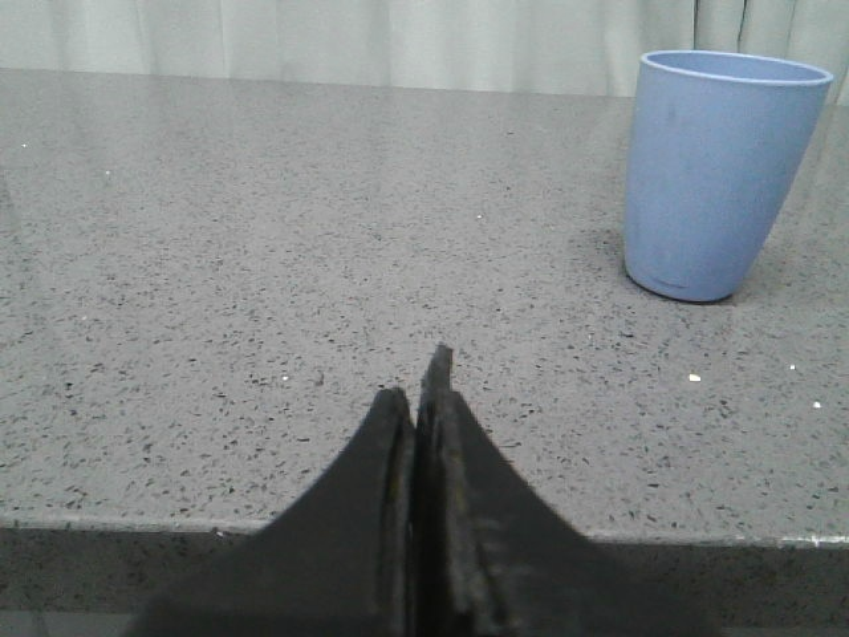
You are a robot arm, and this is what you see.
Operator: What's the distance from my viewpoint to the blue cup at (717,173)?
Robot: ~27.6 cm
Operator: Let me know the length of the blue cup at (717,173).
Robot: ~12.0 cm
